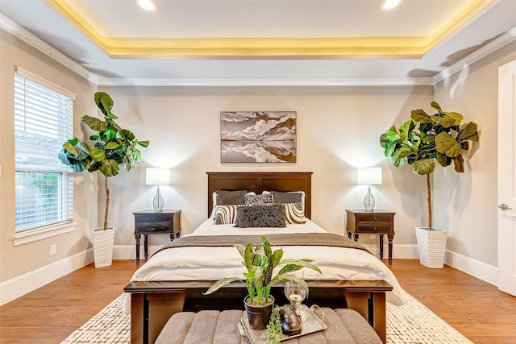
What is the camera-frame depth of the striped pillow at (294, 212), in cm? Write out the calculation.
Edge pixels: (285, 213), (304, 213)
Actual size across the line of sight ≈ 25.0 cm
Size in the image = 304 - 285 = 19 px
Focal length ≈ 280 px
Distance = focal length · actual size / size in the image = 280 · 25.0 / 19 = 368.4 cm
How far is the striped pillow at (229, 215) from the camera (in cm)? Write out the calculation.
Edge pixels: (214, 223), (241, 206)
Actual size across the line of sight ≈ 40.1 cm
Size in the image = √((241 - 214)² + (223 - 206)²) = 32 px
Distance = focal length · actual size / size in the image = 280 · 40.1 / 32 = 350.9 cm
